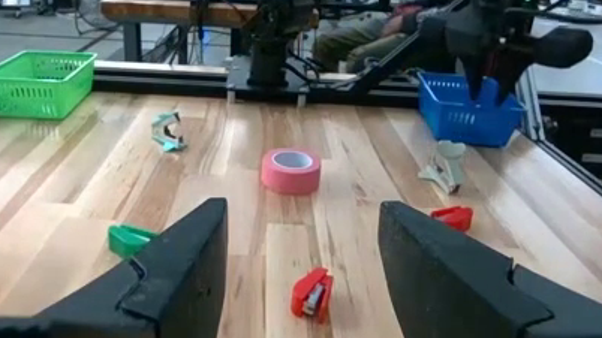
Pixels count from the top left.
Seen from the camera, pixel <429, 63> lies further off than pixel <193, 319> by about 74.0 centimeters.
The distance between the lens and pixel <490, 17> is 53.9 centimeters.
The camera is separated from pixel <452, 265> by 7.7 centimeters.
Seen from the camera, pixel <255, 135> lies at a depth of 62.1 centimeters.
